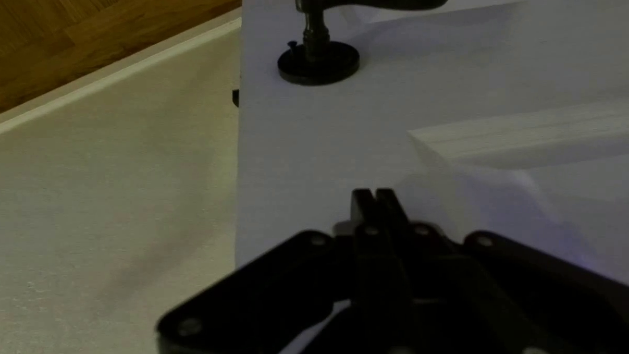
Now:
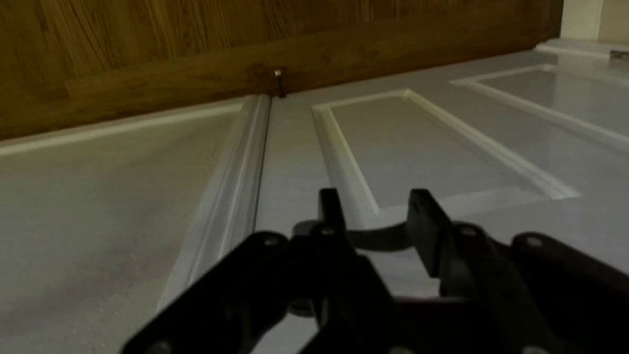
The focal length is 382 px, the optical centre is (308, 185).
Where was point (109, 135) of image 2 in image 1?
[127, 79]
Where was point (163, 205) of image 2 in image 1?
[209, 157]
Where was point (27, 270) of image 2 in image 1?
[126, 234]
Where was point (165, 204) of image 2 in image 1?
[210, 155]
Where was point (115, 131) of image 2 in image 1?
[131, 72]
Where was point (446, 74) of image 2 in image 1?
out of view
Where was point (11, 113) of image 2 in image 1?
[28, 72]
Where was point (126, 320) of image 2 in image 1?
[219, 267]
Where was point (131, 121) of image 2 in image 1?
[141, 58]
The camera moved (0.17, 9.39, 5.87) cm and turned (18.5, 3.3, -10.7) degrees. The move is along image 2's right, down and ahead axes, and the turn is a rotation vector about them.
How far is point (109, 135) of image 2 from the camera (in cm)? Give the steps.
In image 1: (127, 79)
Lens distortion: small
Without the rotation = (127, 79) rotated by (-18.5, -3.3, 10.7) degrees = (120, 170)
Parallax in y = 170 - 135 = 35 px
Pixels from centre = 170 - 185 = -15 px
Depth = (focal length * move down - pixels from centre * move ahead) / parallax = (382 * 9.39 - (-15) * 5.87) / 35 = (3586.98 - (-88.05)) / 35 = 3675.03 / 35 = 105.0 cm
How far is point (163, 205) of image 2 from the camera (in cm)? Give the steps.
In image 1: (209, 157)
Lens distortion: small
Without the rotation = (209, 157) rotated by (-18.5, -3.3, 10.7) degrees = (178, 261)
Parallax in y = 261 - 205 = 56 px
Pixels from centre = 261 - 185 = 76 px
Depth = (focal length * move down - pixels from centre * move ahead) / parallax = (382 * 9.39 - 76 * 5.87) / 56 = (3586.98 - 446.12) / 56 = 3140.86 / 56 = 56.1 cm
